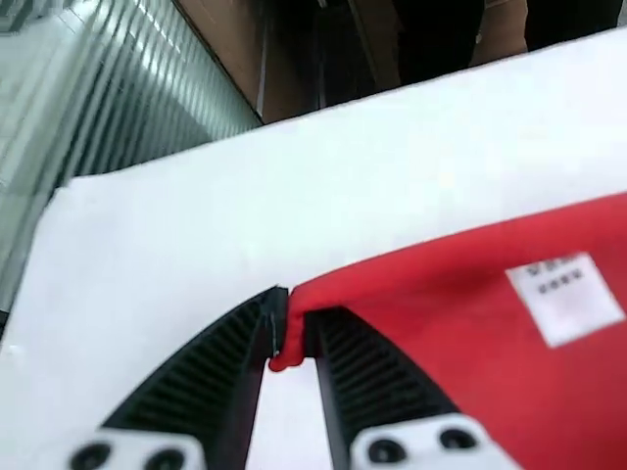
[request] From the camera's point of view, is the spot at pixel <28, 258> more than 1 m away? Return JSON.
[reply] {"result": false}
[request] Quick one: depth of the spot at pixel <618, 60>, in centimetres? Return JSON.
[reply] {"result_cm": 37.2}
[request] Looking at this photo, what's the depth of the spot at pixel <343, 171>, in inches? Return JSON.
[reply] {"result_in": 16.4}
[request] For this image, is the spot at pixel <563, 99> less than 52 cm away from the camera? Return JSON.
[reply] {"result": true}
